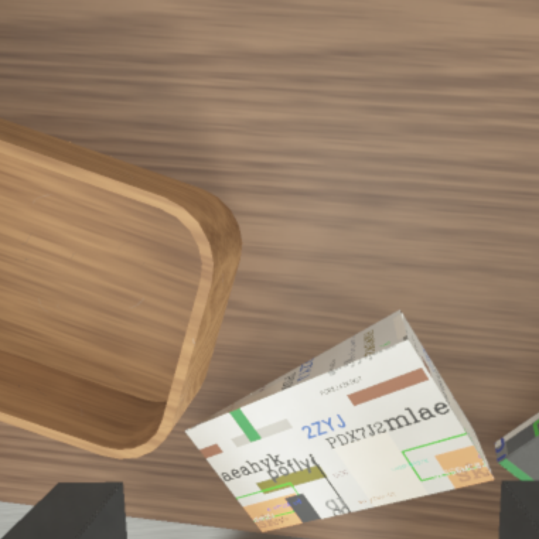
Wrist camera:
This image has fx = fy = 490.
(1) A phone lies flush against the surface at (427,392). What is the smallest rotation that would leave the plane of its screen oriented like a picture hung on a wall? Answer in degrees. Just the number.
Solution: 73
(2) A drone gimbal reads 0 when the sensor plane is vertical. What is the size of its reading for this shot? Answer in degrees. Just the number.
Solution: 74
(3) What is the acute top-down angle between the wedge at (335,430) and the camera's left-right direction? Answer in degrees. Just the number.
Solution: 34
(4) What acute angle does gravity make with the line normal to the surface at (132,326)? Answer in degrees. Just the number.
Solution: 0
